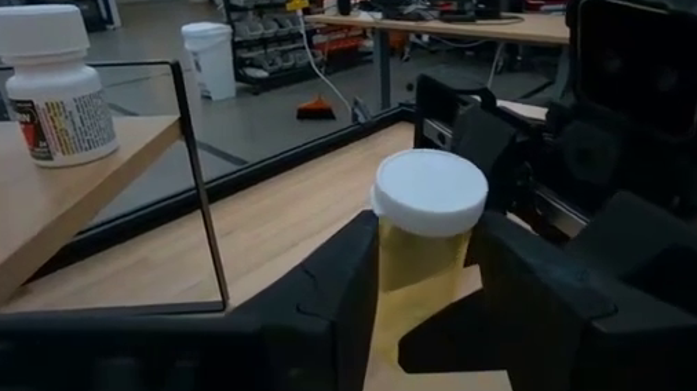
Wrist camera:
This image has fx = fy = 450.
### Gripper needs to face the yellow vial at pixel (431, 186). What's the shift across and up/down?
left by 0.0 inches / up by 0.6 inches

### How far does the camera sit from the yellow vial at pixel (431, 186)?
4.0 inches

